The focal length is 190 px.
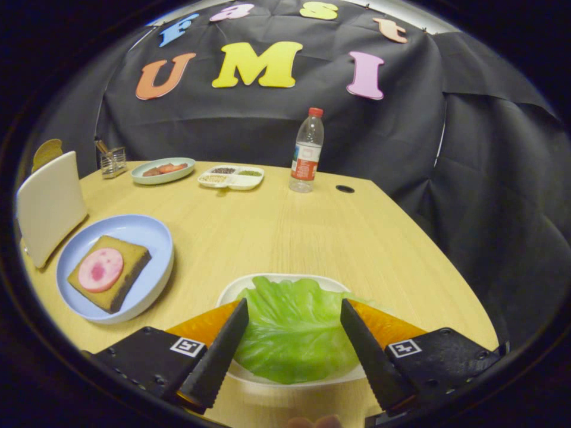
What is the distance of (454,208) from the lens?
22.29 inches

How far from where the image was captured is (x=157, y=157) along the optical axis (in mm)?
752

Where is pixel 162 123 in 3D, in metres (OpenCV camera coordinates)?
(-0.599, -0.492, 0.662)

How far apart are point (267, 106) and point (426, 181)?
0.840 m

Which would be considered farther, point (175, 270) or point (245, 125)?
point (245, 125)

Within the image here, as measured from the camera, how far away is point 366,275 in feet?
0.779

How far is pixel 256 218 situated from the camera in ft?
1.163

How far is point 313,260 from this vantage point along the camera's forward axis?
0.261 metres

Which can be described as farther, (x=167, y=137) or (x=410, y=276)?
(x=167, y=137)

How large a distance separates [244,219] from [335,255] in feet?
0.575

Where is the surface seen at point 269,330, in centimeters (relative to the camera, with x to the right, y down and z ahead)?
(-1.6, 10.9, 12.8)

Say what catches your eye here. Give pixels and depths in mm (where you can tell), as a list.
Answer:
- white tray (235, 291): 187 mm
- plastic water bottle (307, 151)
- light blue plate (140, 235): 239 mm
- bread slice (47, 152)
- small wire holder (112, 161)
- bright green lettuce leaf (292, 333): 127 mm

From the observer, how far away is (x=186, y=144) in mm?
736

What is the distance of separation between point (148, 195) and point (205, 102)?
0.553m

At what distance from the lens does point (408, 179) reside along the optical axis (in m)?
0.768

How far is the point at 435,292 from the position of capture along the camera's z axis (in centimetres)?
19.6

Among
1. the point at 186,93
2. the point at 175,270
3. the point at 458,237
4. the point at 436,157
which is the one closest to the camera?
the point at 175,270

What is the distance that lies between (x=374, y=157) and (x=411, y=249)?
2.060ft
